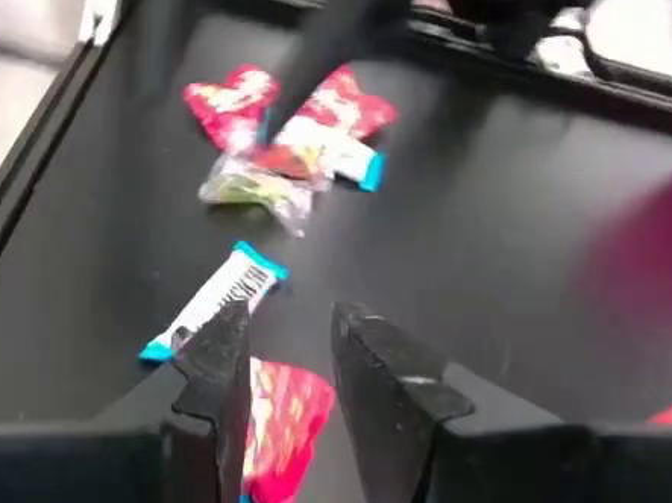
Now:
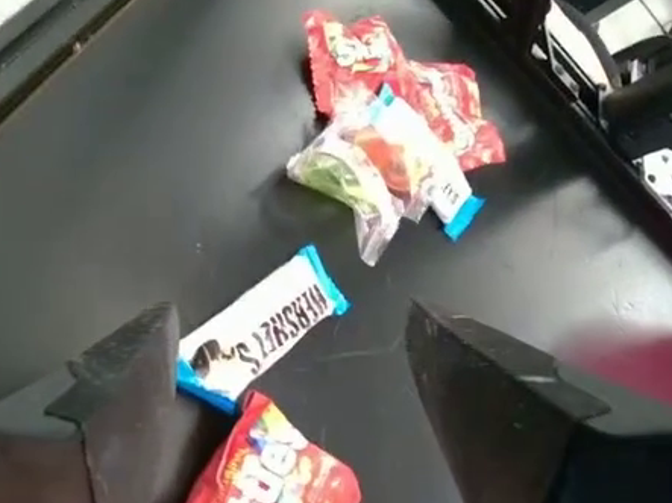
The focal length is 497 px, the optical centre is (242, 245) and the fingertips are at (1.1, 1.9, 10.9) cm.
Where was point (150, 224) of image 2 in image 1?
[117, 272]
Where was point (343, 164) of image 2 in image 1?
[241, 177]
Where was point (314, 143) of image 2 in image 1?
[214, 172]
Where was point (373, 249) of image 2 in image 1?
[297, 225]
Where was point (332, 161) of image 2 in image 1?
[231, 178]
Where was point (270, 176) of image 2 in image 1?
[200, 208]
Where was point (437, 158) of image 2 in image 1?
[327, 139]
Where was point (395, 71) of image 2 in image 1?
[272, 96]
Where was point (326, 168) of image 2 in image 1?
[228, 185]
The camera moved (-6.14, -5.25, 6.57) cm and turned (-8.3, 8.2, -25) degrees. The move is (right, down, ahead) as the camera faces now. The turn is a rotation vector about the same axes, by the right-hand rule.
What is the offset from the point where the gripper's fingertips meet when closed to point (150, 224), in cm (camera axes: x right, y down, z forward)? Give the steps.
Match in image 1: (117, 272)
Lens distortion: small
With the camera's turn undone = (117, 272) rotated by (8.3, -8.2, 25) degrees = (55, 127)
Disparity in y = 127 - 224 = -97 px
Pixels from centre = 127 - 245 = -118 px
Depth = (focal length * move down - pixels from centre * move ahead) / disparity = (497 * (-5.25) - (-118) * 6.57) / (-97) = (-2609.25 - (-775.26)) / (-97) = -1833.99 / (-97) = 18.9 cm
Right of the camera = (x - centre x) * depth / focal length = (150 - 242) * 18.9 / 497 = -3.5 cm
Down from the camera = (y - centre y) * depth / focal length = (224 - 245) * 18.9 / 497 = -0.8 cm
Offset = (right, down, depth) - fingertips = (-3.5, -0.8, 18.9) - (1.1, 1.9, 10.9) = (-4.6, -2.7, 8.0) cm
Would closing now pinch that exact spot? no
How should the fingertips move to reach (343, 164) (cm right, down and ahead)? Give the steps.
Match in image 1: (241, 177)
Lens distortion: small
With the camera's turn undone = (241, 177) rotated by (8.3, -8.2, 25) degrees = (216, 94)
Disparity in x = 216 - 343 = -127 px
Pixels from centre = 216 - 242 = -26 px
Depth = (focal length * move right - pixels from centre * move ahead) / disparity = (497 * (-6.14) - (-26) * 6.57) / (-127) = (-3051.58 - (-170.82)) / (-127) = -2880.76 / (-127) = 22.7 cm
Right of the camera = (x - centre x) * depth / focal length = (343 - 242) * 22.7 / 497 = 4.6 cm
Down from the camera = (y - centre y) * depth / focal length = (164 - 245) * 22.7 / 497 = -3.7 cm
Offset = (right, down, depth) - fingertips = (4.6, -3.7, 22.7) - (1.1, 1.9, 10.9) = (3.5, -5.6, 11.8) cm
Would closing now pinch that exact spot? no
